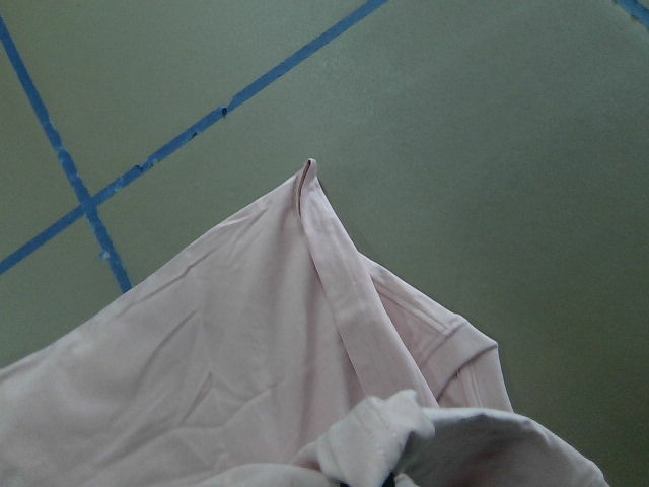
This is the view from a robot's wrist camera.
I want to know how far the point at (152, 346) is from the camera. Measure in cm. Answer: 31.2 centimeters.
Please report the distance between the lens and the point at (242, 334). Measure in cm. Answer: 30.1 centimeters.
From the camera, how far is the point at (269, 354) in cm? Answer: 29.4 centimeters.
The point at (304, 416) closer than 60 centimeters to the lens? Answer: Yes.
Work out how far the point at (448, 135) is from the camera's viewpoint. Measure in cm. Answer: 31.3 centimeters.
